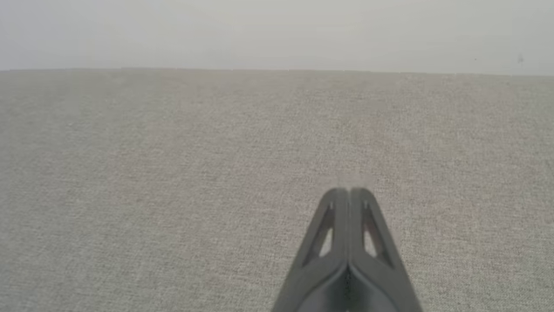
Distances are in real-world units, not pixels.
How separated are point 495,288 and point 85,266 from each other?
0.230 meters

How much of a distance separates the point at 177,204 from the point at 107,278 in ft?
0.197

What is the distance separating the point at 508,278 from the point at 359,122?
0.173 metres

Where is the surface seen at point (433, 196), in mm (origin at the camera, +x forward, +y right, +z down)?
(269, 101, 26)

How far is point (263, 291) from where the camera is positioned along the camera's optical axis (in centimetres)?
23.6

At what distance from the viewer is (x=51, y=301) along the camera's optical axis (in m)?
0.257

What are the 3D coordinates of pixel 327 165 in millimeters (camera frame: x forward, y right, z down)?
(309, 37, 7)

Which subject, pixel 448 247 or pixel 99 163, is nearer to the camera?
pixel 448 247

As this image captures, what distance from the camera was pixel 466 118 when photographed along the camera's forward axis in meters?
0.342

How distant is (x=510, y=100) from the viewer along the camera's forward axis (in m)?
0.362

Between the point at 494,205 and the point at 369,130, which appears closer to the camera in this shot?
the point at 494,205

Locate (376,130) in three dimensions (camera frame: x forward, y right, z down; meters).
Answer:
(0.339, 0.080, -0.020)

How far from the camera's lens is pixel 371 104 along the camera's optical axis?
0.377m

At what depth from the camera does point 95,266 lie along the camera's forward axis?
271 millimetres

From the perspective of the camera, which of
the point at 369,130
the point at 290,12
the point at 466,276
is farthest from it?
the point at 290,12

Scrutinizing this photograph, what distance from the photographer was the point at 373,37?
0.628m

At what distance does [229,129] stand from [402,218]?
0.559 ft

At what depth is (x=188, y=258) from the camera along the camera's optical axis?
0.263 metres

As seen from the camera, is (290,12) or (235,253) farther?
(290,12)

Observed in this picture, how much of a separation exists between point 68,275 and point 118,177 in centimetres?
8.5

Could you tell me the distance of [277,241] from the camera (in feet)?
0.852

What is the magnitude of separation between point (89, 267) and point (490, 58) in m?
0.573

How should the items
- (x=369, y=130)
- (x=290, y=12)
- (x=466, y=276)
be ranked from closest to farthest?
(x=466, y=276) → (x=369, y=130) → (x=290, y=12)
